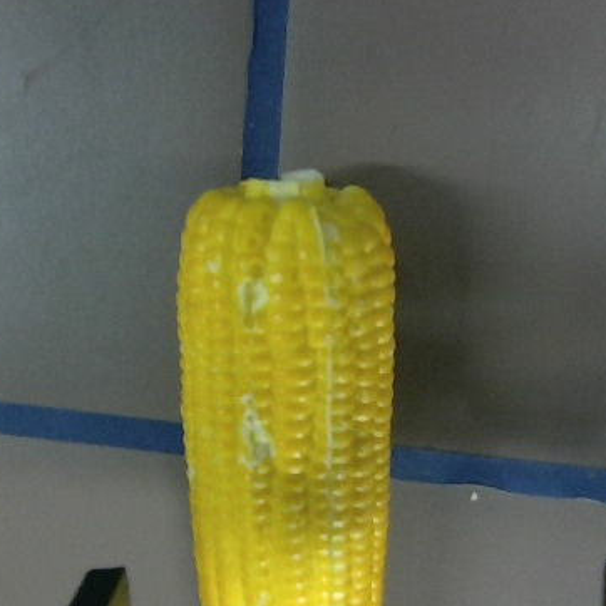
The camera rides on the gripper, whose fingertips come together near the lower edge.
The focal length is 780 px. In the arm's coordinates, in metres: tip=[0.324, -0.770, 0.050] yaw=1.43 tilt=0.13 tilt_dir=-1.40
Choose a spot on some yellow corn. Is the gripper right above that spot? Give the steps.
Yellow corn: at (287, 258)
Where the gripper would land: (366, 536)
Offset right in the image ~ -0.016 m
Offset up in the image ~ 0.065 m
Image right, in the arm's axes = (cos(yaw), sin(yaw)) = (cos(1.43), sin(1.43)) = (0.140, 0.990)
Image up, in the arm's axes = (-sin(yaw), cos(yaw)) = (-0.990, 0.140)
Move = offset right * image right + offset up * image up = -0.016 * (0.140, 0.990) + 0.065 * (-0.990, 0.140) = (-0.067, -0.007) m
Target = tip + move = (0.324, -0.770) + (-0.067, -0.007) = (0.257, -0.777) m
Distance to move = sqrt((-0.067)**2 + (-0.007)**2) = 0.067 m
Lined up (within 0.02 m)? 0.067 >= 0.02, so no
